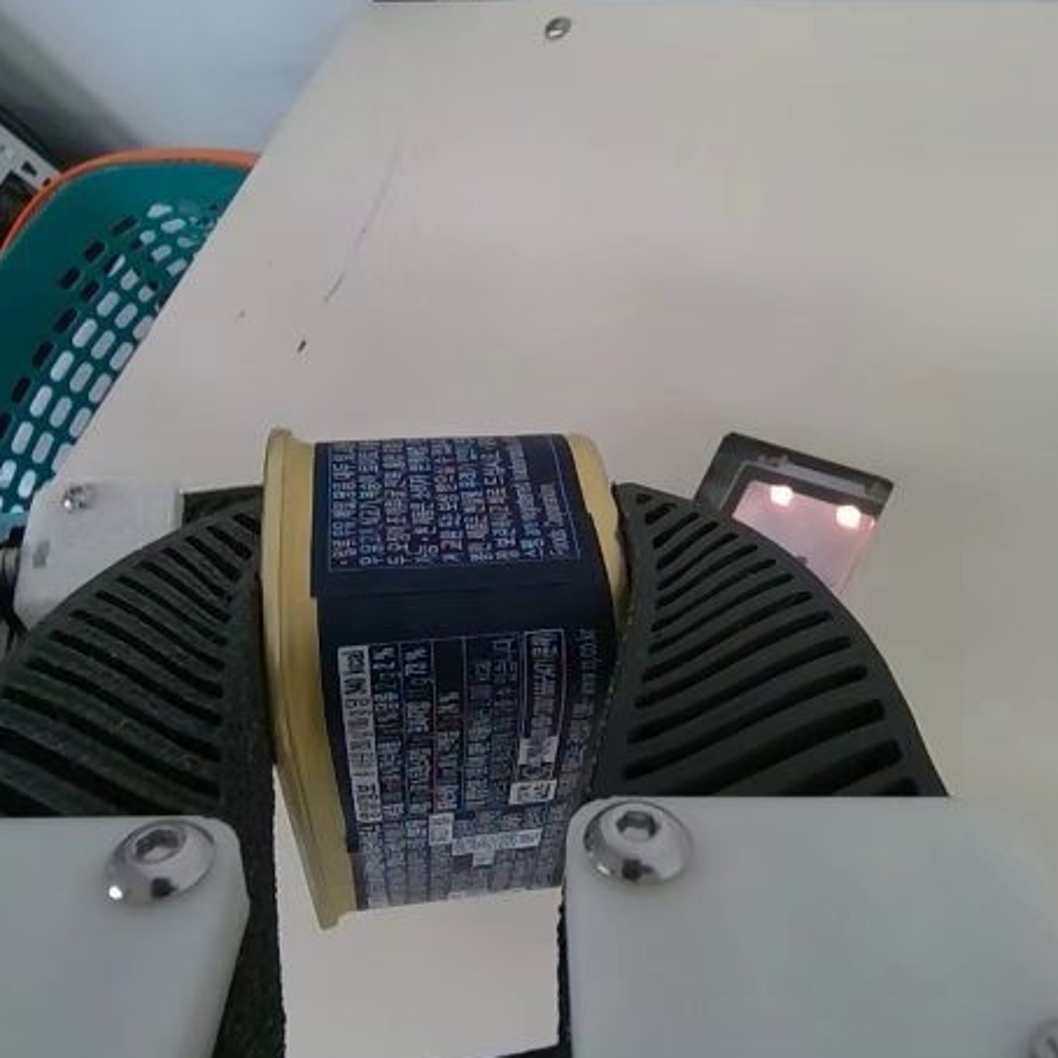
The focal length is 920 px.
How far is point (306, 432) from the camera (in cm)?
44.0
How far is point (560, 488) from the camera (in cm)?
11.8
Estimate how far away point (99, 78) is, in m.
1.021
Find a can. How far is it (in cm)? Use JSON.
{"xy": [446, 572], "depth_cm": 10.8}
